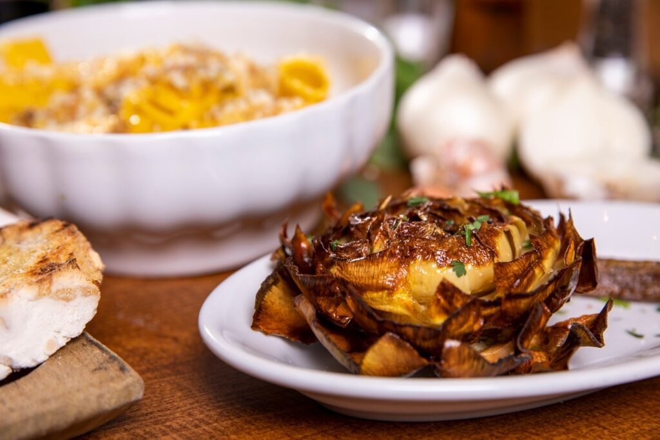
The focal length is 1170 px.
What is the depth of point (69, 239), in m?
0.378
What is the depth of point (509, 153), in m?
0.556
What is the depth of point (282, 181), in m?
0.438
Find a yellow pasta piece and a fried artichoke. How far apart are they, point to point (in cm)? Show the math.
Yellow pasta piece: pixel (303, 78), depth ≈ 49.8 cm
Fried artichoke: pixel (434, 286), depth ≈ 33.9 cm
Gap across the image ≈ 9.0 cm
Depth gap = 49.8 − 33.9 = 15.9 cm
Total distance = √(gap across the image² + depth gap²) = √(9.0² + 15.9²) = 18.3 cm
